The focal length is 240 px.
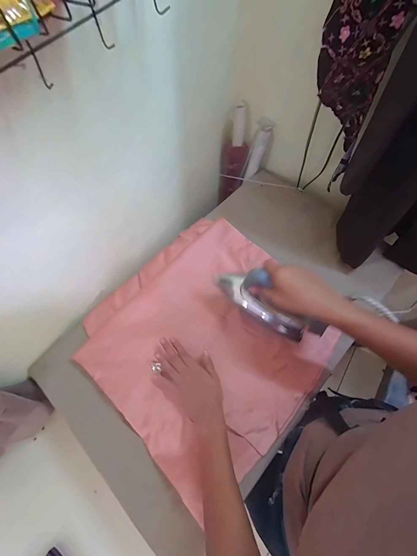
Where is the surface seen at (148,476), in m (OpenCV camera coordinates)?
(-0.109, 0.363, 0.440)

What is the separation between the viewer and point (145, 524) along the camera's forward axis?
1.331ft

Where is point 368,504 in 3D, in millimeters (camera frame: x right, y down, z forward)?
(173, 246, 261)

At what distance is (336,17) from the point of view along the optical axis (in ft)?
1.178

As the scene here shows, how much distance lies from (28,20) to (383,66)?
0.490 metres

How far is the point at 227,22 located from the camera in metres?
0.543

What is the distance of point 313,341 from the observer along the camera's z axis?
50.8cm

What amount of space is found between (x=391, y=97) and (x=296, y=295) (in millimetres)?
377

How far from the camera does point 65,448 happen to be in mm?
590

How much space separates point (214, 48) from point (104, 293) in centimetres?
66.6

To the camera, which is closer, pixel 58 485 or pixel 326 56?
pixel 326 56

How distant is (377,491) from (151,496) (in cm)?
36.2

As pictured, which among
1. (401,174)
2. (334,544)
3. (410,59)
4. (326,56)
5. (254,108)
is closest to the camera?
(334,544)

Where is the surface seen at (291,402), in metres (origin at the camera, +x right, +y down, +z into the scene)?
(0.161, 0.241, 0.466)

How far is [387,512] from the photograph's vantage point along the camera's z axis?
10.07 inches

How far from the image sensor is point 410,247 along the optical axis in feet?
2.175

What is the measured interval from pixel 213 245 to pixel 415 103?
1.449 ft

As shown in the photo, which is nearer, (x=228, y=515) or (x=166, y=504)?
(x=228, y=515)

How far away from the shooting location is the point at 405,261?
70.1 centimetres

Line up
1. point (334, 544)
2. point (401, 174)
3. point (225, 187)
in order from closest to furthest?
1. point (334, 544)
2. point (401, 174)
3. point (225, 187)

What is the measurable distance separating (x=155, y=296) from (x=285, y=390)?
1.107ft

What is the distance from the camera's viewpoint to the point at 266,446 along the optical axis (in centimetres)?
43.4

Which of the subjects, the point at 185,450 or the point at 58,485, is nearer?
the point at 185,450
